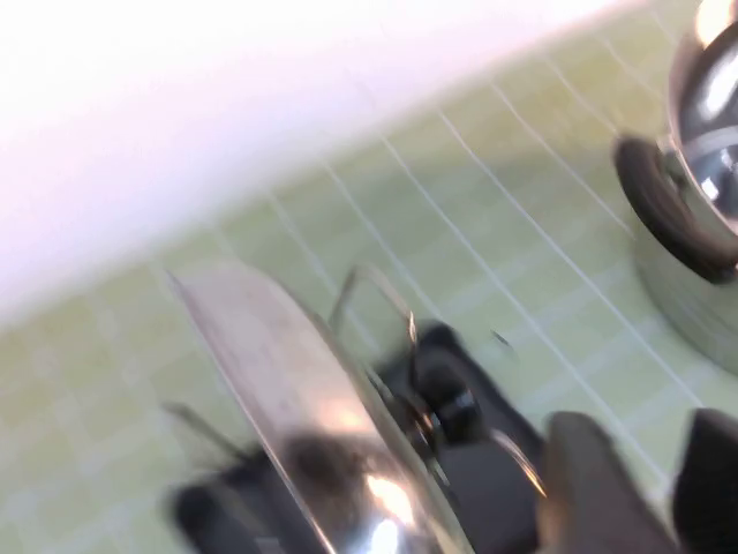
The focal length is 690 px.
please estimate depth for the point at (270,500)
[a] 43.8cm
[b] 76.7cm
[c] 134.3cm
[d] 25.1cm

a

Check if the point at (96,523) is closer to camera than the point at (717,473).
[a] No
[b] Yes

a

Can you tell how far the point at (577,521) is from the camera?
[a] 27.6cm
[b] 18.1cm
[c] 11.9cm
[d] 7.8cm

d

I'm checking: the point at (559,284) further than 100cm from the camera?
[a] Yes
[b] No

b

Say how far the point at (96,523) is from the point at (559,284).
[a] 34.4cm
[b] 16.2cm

a

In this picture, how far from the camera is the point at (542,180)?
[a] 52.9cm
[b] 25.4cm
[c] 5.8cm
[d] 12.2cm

a

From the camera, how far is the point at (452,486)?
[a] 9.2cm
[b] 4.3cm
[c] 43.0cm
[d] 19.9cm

c

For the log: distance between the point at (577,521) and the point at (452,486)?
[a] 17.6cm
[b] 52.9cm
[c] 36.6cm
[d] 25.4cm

c

